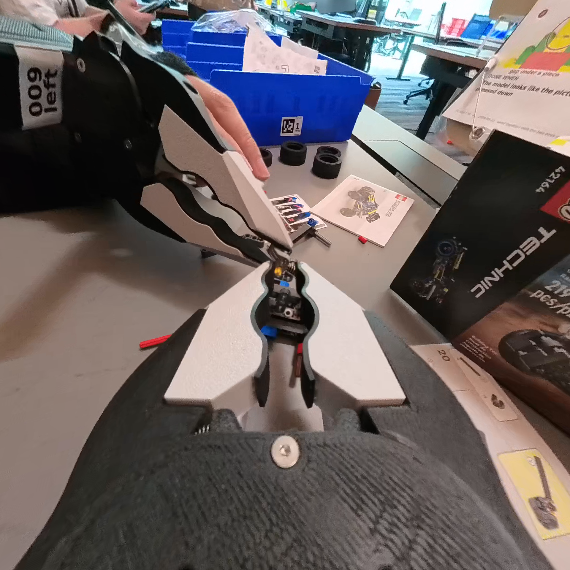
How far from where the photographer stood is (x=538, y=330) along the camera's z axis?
0.151 meters

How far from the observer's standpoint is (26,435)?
0.138 meters

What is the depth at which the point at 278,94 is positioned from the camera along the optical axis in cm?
37.2

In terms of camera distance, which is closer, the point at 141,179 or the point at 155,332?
the point at 141,179

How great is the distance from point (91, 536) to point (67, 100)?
8.26 inches

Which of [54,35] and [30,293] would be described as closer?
[54,35]

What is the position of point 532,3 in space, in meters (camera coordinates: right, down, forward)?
(1.171, -1.334, 1.132)

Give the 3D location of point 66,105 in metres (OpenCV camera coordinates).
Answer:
(-0.133, -0.109, 0.146)

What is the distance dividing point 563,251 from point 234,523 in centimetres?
18.8

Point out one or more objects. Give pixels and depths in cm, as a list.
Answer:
- sticker sheet (293, 213): 30.7 cm
- booklet (364, 210): 32.5 cm
- assembly (285, 303): 17.5 cm

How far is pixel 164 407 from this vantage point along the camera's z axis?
0.202 feet

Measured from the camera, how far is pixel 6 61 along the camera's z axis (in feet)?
0.356

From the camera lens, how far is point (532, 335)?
0.154 metres

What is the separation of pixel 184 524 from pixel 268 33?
32.01 inches

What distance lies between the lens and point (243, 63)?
46.2 cm

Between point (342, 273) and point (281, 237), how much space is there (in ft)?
0.384

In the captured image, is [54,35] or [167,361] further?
[54,35]

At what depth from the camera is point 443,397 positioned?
6.4 centimetres
